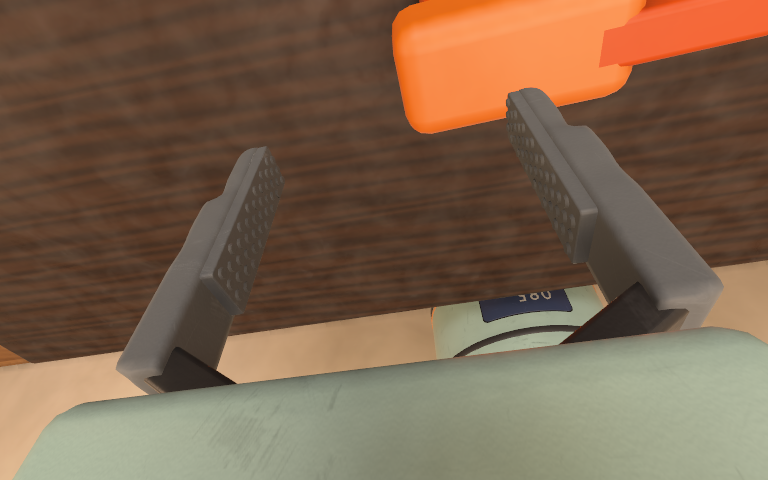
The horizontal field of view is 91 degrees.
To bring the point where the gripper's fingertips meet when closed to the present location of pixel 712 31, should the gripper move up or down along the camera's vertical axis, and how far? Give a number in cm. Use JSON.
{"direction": "up", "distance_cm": 7.9}

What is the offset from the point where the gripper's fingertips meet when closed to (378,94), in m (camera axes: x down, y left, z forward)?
(-0.112, 0.007, 0.250)

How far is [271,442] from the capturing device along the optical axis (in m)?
0.04

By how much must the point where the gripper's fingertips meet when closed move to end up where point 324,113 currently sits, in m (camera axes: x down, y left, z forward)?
(-0.097, 0.063, 0.263)

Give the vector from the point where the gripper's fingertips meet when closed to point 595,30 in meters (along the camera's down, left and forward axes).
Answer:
(-0.080, -0.114, 0.075)

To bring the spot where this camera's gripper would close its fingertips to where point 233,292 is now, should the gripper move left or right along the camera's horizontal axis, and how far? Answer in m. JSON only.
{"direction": "left", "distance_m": 0.039}

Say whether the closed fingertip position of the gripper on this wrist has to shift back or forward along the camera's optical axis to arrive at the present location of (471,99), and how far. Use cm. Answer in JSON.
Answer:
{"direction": "forward", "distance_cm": 10.1}

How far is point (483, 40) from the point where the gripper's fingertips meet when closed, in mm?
122

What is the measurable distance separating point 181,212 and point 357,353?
4.777ft

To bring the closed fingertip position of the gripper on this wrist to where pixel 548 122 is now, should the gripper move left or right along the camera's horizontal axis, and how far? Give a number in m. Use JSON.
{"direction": "right", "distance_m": 0.043}

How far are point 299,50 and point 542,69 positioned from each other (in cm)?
22.9

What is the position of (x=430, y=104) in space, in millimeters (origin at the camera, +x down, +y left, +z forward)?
(-84, -29, 233)

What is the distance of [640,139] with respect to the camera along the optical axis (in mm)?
417

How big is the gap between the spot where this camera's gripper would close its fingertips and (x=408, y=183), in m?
0.33

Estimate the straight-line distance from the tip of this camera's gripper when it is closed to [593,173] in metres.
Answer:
0.07

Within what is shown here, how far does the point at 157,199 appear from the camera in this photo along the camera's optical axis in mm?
469

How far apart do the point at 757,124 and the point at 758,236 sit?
20.1 centimetres

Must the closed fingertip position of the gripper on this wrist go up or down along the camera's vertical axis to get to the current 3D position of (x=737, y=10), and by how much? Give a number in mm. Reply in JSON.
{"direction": "up", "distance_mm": 87}

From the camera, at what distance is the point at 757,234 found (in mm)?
518

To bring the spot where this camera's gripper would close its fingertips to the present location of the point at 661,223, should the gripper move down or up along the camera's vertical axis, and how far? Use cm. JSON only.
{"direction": "down", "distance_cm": 3.1}
